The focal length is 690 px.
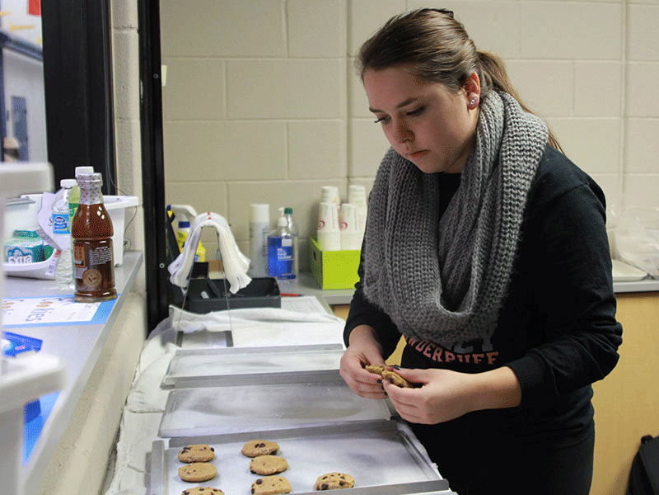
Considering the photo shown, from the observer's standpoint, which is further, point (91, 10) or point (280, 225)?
point (280, 225)

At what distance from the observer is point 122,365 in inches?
61.2

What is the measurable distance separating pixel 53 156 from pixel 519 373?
1.48 m

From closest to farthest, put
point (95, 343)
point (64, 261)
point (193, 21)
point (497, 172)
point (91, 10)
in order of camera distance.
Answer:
point (95, 343) → point (497, 172) → point (64, 261) → point (91, 10) → point (193, 21)

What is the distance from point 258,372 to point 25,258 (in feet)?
2.02

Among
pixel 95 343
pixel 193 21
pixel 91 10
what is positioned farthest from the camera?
pixel 193 21

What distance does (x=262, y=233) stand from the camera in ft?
9.20

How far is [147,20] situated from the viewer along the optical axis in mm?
2089

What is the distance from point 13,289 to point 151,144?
746mm

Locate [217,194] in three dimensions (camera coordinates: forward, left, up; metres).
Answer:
(2.87, 0.46, 0.22)

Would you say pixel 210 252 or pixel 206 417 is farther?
pixel 210 252

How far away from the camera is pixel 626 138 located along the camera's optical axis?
306 cm

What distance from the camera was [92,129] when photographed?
2.02 meters

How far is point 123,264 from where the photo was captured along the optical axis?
1885 mm

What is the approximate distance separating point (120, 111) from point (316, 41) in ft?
3.42

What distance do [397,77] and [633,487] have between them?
7.14 feet

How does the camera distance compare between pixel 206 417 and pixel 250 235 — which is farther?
pixel 250 235

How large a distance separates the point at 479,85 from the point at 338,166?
5.14 ft

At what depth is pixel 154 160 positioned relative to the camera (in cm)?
217

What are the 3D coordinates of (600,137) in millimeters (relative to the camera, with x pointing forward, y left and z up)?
(3054, -1192, 484)

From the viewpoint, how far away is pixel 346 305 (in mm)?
2611

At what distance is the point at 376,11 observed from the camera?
2853 millimetres

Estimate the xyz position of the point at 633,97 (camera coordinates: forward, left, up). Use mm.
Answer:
(3046, -1337, 657)
